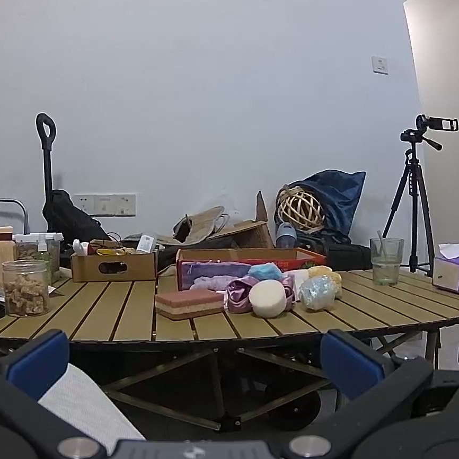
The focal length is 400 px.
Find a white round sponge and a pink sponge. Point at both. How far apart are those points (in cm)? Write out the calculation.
White round sponge: pixel (270, 298), depth ≈ 62.7 cm
Pink sponge: pixel (190, 305), depth ≈ 66.0 cm
Gap in the image plane ≈ 13.0 cm
Depth gap = 66.0 - 62.7 = 3.3 cm
Straight-line distance = √(gap in the image plane² + depth gap²) = √(13.0² + 3.3²) = 13.4 cm
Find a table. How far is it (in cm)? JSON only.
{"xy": [114, 303], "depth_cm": 74.1}
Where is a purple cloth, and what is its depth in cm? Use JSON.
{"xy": [238, 294], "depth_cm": 67.2}
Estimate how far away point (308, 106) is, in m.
1.644
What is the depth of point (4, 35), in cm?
147.8
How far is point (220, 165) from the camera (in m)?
1.620
